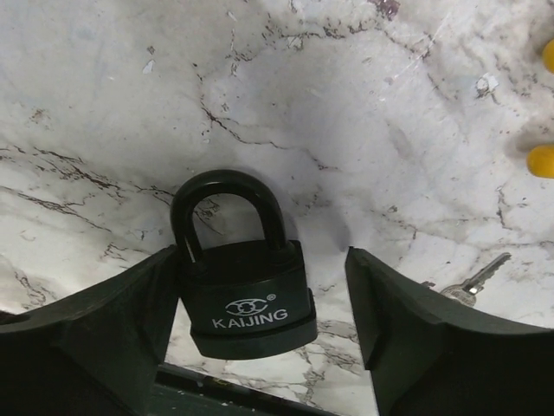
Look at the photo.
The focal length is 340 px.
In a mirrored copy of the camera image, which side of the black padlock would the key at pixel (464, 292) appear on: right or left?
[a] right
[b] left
[b]
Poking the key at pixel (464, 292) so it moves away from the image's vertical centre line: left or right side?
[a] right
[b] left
[b]
